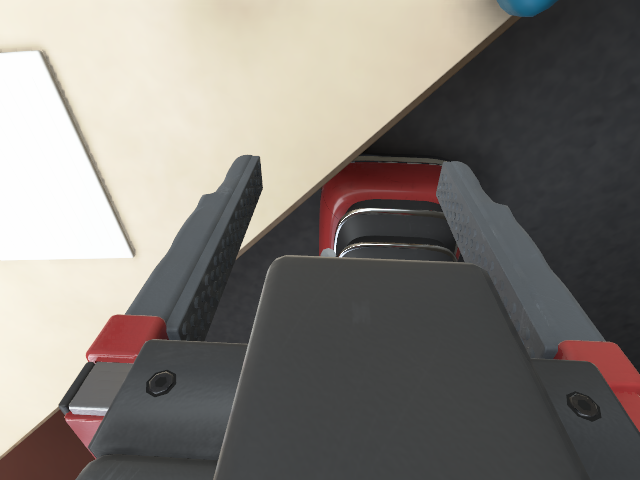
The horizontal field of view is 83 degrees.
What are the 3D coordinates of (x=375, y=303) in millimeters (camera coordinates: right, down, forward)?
(7, 8, 44)

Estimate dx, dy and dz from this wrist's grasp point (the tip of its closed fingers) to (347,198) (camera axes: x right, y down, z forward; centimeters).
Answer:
(6.4, -8.7, 84.4)

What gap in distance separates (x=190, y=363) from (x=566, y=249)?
5.227ft

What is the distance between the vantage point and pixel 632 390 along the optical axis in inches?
2.75

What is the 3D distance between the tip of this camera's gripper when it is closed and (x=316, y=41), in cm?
23.6

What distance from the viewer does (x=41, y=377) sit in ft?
2.316

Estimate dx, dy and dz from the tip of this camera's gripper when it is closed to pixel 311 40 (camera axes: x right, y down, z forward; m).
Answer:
(-0.022, -0.159, 0.174)

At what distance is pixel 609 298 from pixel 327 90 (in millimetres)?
1663

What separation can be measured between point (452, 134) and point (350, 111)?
859 mm

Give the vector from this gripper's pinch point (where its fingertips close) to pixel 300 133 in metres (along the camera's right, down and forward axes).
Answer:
(-0.035, -0.086, 0.227)

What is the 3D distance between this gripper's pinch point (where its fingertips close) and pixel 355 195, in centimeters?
84.8

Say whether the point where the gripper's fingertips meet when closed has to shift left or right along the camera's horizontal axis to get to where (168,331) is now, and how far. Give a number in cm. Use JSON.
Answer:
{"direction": "left", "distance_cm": 4.8}

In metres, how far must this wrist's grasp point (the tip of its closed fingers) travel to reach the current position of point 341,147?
0.244

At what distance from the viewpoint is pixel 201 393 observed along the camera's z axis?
0.057 meters

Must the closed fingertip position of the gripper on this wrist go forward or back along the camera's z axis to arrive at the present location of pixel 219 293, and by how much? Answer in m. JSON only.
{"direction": "back", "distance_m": 0.057}

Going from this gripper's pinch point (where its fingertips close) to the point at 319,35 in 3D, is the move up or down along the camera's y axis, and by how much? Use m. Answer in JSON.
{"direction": "up", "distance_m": 0.162}

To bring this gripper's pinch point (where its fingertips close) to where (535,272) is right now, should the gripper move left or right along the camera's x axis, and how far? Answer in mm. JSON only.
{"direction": "right", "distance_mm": 45}

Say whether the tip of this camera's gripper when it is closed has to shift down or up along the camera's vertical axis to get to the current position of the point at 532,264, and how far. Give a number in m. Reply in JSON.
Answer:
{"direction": "down", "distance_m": 0.037}

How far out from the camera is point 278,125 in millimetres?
388

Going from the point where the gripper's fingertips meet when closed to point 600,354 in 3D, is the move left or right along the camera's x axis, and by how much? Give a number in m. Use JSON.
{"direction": "right", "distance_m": 0.045}
